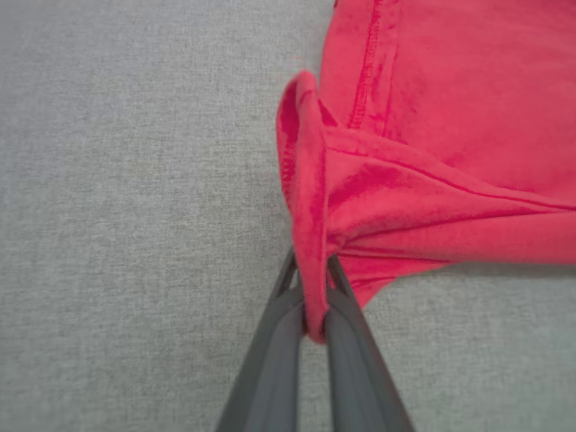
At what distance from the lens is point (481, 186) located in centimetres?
12.7

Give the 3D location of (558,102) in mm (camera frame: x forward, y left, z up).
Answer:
(155, -160, 68)

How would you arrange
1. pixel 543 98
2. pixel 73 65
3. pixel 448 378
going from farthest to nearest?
pixel 73 65, pixel 543 98, pixel 448 378

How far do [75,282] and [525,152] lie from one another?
22.0 cm

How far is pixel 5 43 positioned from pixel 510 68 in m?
0.314

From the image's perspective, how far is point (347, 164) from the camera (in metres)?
0.117

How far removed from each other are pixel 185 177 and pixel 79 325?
7.3cm

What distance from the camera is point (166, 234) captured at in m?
0.131

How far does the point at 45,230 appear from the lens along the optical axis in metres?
0.132

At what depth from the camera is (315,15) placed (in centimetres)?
20.3

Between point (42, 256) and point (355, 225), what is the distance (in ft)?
0.422

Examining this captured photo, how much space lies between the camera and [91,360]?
0.112m

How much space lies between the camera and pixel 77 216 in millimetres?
134

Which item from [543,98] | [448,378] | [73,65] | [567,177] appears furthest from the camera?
[73,65]

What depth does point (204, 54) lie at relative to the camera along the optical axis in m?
0.180

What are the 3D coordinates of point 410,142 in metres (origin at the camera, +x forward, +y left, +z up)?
(0.145, -0.063, 0.038)

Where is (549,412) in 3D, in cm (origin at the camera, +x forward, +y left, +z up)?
(10.0, -10.5, -7.9)

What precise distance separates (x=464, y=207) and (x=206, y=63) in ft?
0.522

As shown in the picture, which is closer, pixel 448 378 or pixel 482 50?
pixel 448 378

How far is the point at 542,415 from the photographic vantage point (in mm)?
100

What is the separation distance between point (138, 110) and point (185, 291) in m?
0.100

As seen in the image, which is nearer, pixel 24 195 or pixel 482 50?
pixel 24 195
